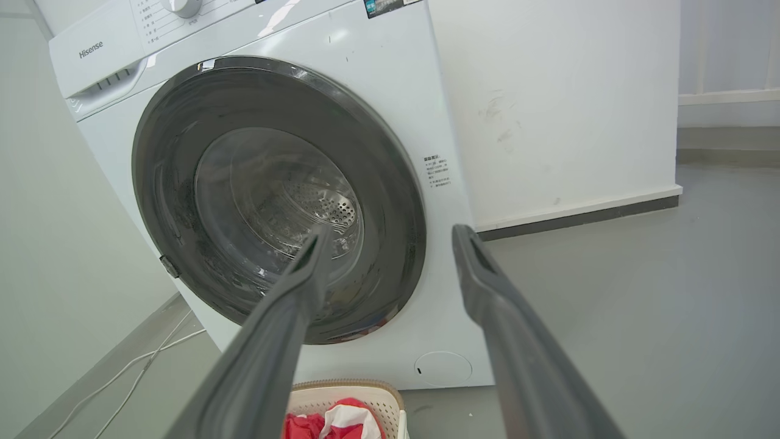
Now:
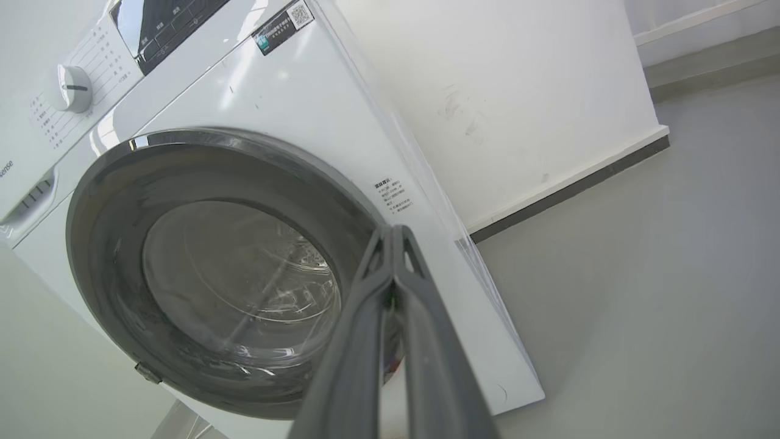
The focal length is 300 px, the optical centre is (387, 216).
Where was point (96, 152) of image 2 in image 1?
[191, 58]
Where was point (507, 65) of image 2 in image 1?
[557, 87]
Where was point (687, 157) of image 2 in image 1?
[690, 220]
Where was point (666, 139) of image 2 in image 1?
[677, 199]
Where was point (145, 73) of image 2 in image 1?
[257, 1]
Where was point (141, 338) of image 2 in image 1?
[173, 234]
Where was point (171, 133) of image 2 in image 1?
[271, 61]
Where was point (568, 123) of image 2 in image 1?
[594, 157]
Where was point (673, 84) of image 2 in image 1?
[700, 150]
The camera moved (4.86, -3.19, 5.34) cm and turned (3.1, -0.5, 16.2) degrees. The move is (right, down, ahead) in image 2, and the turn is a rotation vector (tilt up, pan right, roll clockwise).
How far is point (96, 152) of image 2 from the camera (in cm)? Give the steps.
In image 1: (191, 58)
Lens distortion: too large to triangulate
Estimated depth ≈ 37.3 cm
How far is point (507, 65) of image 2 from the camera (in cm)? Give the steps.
In image 1: (557, 87)
Lens distortion: small
Corrected for the turn = (557, 87) rotated by (-3.1, 0.5, -16.2) degrees = (516, 64)
Parallax in x = 516 − 507 = 9 px, too small to triangulate
Estimated depth ≈ 83.3 cm
